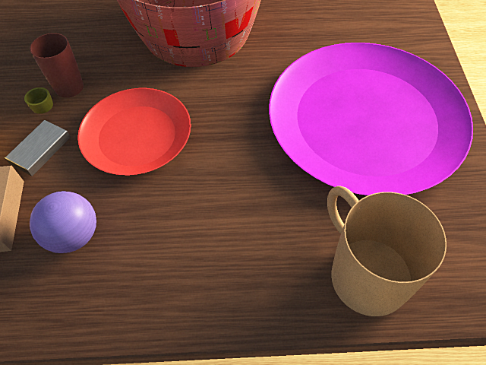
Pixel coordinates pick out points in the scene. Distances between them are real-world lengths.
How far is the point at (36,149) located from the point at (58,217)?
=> 15 cm
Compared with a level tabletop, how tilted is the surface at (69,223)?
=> 43 degrees
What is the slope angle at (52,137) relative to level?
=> 1 degree
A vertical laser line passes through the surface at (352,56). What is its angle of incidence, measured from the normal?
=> 22 degrees
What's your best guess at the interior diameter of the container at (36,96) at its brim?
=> 3 cm
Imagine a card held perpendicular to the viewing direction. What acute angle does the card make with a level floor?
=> 33 degrees
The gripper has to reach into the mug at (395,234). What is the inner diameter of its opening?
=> 9 cm
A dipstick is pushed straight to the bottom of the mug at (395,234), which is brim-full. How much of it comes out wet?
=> 10 cm
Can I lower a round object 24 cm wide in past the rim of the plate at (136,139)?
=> No
